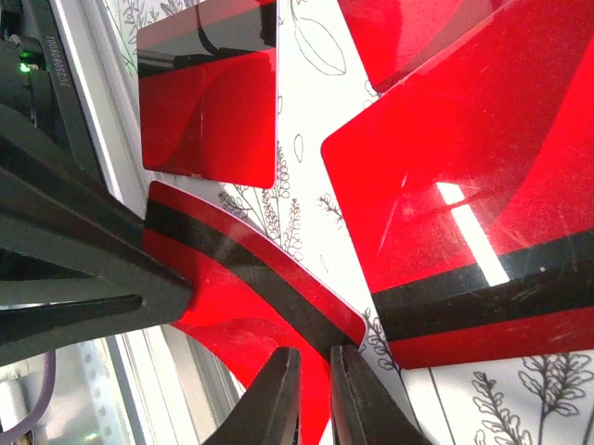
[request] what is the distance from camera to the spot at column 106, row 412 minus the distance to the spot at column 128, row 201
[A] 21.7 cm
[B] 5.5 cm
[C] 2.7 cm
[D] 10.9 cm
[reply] B
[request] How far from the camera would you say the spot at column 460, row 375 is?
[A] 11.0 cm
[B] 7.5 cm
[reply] B
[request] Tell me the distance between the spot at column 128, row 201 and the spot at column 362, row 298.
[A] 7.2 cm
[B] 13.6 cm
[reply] B
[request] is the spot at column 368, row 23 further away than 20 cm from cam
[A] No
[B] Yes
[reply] A
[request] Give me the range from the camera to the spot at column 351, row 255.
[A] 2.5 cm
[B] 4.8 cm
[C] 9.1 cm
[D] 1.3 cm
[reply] C
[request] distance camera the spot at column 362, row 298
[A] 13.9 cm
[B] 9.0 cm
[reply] B
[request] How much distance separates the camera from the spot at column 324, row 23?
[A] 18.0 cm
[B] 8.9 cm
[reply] B
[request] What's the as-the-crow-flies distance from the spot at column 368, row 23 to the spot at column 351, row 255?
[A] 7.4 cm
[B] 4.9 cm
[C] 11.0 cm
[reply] B
